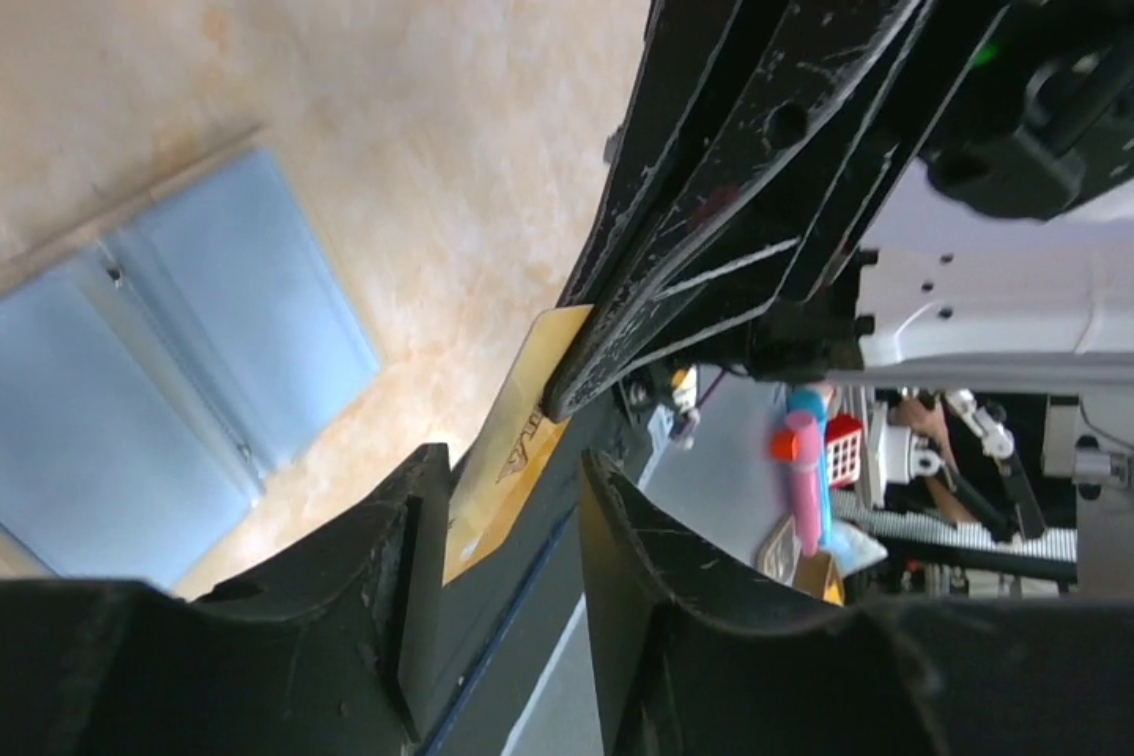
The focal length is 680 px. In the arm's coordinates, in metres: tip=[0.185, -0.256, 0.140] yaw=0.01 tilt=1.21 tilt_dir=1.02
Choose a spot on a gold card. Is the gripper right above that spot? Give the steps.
Gold card: at (514, 448)
Spot straight below the gripper: (201, 445)
Error right in the picture ≈ 0.017 m
Error up in the picture ≈ 0.003 m
Picture right, in the arm's axes = (cos(yaw), sin(yaw)) = (cos(0.01), sin(0.01)) = (1.000, 0.010)
Picture up, in the arm's axes = (-sin(yaw), cos(yaw)) = (-0.010, 1.000)
Move = error right · picture right + error up · picture up = 0.017 · (1.000, 0.010) + 0.003 · (-0.010, 1.000) = (0.017, 0.003) m
Target = tip + move = (0.185, -0.256) + (0.017, 0.003) = (0.202, -0.253) m
Length of the move = √(0.017² + 0.003²) = 0.017 m
Lined up (within 0.02 m)? 0.017 < 0.02, so yes
